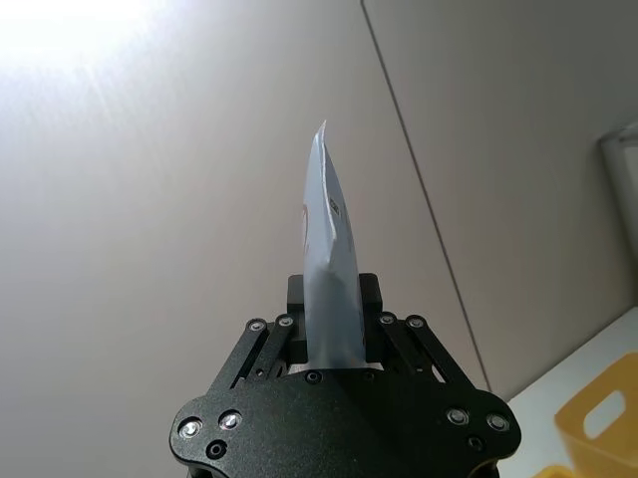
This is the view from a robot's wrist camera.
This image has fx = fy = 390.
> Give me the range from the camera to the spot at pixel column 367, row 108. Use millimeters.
About 526 millimetres.
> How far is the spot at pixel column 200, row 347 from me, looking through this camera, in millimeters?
Roughly 455 millimetres.
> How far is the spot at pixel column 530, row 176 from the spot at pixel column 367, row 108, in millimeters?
About 314 millimetres.
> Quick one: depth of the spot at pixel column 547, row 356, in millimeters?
Approximately 692 millimetres.
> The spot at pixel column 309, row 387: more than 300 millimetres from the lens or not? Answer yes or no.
no
